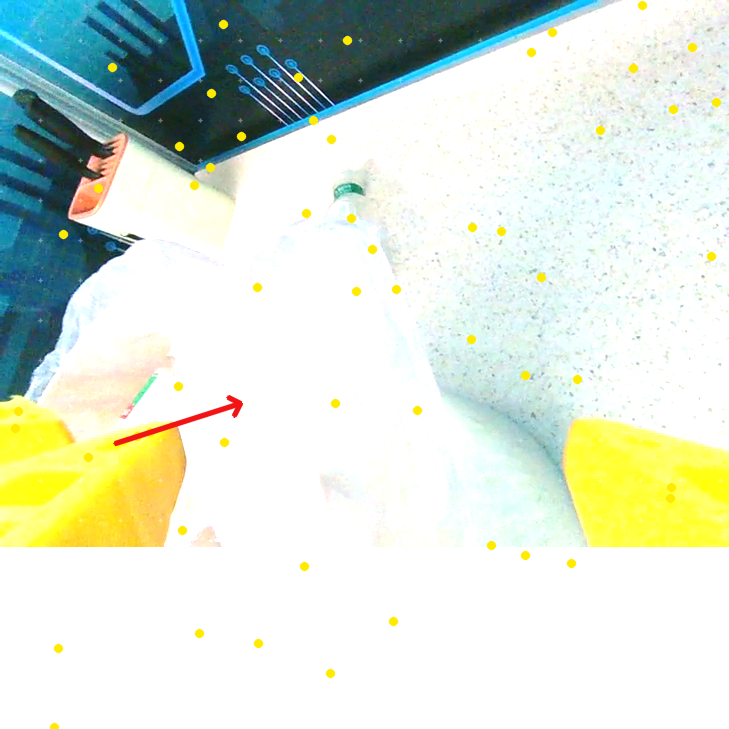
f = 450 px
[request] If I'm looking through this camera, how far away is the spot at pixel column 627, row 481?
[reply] 7 cm
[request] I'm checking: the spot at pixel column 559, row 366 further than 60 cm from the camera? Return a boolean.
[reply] false
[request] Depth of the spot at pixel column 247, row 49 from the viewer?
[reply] 63 cm
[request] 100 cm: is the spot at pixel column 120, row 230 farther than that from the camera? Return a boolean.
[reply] false
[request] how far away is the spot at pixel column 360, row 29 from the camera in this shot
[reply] 57 cm
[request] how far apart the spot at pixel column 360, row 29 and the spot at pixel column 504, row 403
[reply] 49 cm
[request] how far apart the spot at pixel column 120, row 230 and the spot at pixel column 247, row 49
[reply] 33 cm
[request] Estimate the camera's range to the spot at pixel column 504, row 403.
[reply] 39 cm
